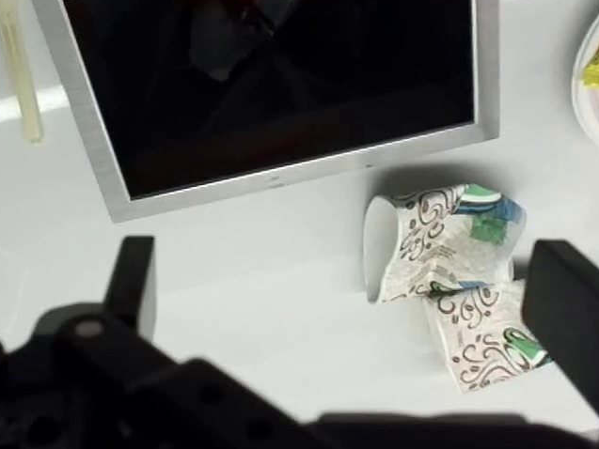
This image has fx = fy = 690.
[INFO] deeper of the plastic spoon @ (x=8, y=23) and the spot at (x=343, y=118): The spot at (x=343, y=118).
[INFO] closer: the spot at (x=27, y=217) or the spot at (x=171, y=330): The spot at (x=27, y=217).
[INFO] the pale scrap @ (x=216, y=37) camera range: 44.3cm.
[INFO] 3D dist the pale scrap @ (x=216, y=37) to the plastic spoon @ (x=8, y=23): 13.2cm.
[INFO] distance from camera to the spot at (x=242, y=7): 43.5cm.
